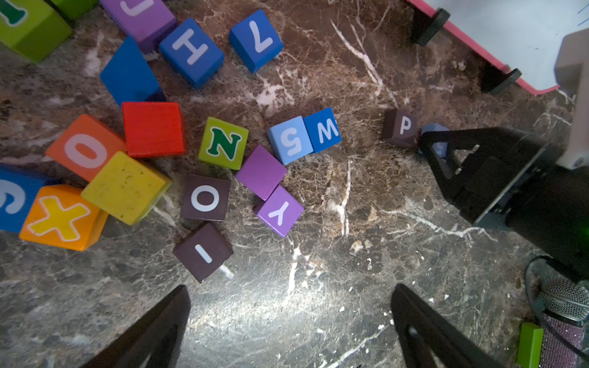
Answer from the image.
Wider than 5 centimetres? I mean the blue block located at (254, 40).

no

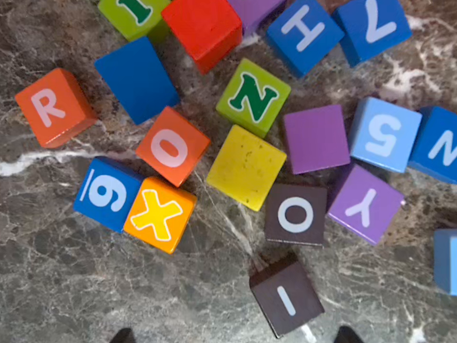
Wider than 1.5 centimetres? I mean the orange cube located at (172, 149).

yes

